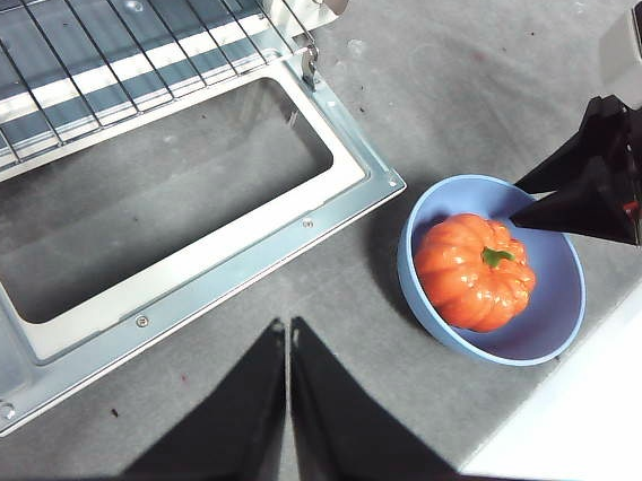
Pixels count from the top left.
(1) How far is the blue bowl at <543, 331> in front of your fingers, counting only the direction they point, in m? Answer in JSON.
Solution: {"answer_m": 0.199}
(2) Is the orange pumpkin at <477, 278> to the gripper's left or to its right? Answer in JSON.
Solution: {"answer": "right"}
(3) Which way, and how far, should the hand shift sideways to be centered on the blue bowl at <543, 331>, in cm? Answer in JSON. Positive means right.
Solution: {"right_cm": 17.4}
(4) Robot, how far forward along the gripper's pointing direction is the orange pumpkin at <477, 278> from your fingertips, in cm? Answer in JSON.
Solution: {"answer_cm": 19.8}
